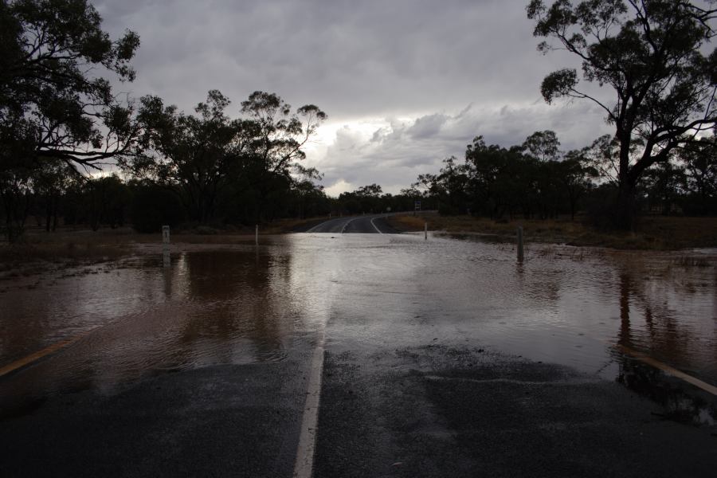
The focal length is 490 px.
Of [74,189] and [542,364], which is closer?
[542,364]

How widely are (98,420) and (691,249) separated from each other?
80.0 feet

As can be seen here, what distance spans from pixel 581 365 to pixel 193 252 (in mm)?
18866

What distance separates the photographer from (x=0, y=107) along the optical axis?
1636 cm

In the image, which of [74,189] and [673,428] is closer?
[673,428]

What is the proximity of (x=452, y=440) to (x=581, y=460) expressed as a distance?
2.80ft

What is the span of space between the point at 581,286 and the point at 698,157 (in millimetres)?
32079

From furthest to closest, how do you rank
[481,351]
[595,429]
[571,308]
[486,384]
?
[571,308] → [481,351] → [486,384] → [595,429]

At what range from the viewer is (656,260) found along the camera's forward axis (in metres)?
16.4

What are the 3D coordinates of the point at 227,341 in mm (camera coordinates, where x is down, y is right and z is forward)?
(1332, -1705, 6320)

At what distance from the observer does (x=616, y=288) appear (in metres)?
10.4

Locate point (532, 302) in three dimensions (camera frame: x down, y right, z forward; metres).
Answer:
(1.16, 3.20, 8.93)

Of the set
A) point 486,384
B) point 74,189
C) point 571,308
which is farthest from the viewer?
point 74,189

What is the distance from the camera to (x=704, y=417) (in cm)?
386

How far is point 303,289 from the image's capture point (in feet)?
34.6

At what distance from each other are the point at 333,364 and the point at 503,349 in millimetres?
2102

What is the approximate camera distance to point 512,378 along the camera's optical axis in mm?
4828

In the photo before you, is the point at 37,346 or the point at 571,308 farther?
the point at 571,308

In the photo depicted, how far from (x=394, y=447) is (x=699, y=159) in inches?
1434

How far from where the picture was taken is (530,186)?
2889 inches

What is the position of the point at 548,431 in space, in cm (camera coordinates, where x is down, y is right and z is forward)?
(145, 143, 366)

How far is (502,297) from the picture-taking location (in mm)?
9422

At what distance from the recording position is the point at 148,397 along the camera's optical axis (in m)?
4.37
